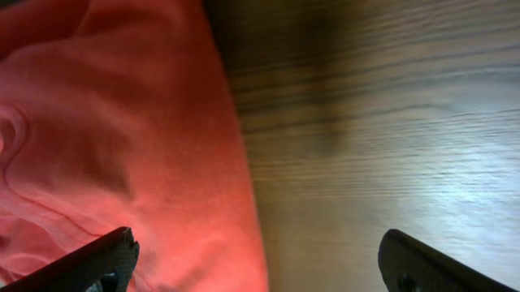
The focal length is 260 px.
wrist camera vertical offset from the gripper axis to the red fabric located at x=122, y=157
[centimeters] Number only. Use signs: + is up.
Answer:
+0.3
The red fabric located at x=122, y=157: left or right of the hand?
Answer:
left
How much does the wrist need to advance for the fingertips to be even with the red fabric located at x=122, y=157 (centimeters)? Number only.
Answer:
5.9
